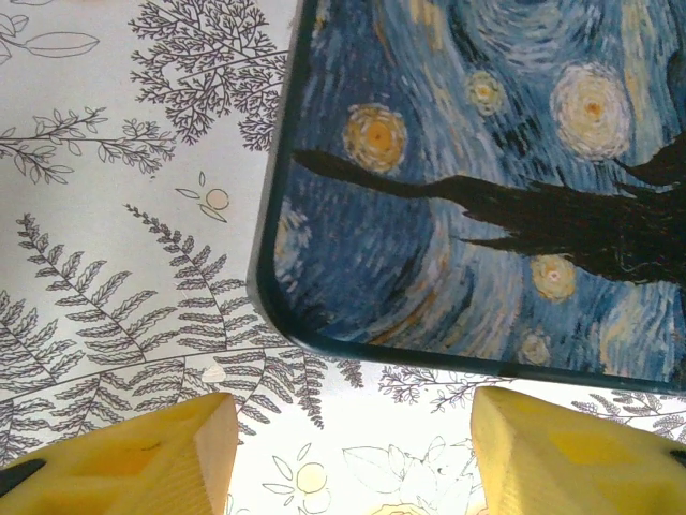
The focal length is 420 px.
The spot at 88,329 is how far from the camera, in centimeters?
About 12.7 centimeters from the camera.
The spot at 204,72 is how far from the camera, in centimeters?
About 14.5 centimeters from the camera.
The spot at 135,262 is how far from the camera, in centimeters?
About 13.2 centimeters from the camera.
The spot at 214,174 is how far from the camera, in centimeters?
About 14.2 centimeters from the camera.
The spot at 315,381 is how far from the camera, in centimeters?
About 14.5 centimeters from the camera.
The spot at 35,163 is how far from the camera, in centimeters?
About 12.7 centimeters from the camera.
